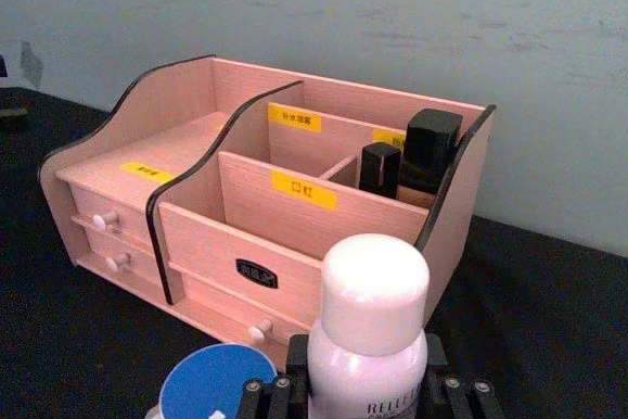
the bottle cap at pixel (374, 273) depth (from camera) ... 12.0 cm.
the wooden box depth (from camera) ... 30.9 cm.
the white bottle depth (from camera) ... 12.4 cm.
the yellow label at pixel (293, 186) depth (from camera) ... 28.1 cm.
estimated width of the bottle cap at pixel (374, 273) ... 2.9 cm.
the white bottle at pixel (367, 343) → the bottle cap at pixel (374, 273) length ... 2.1 cm.
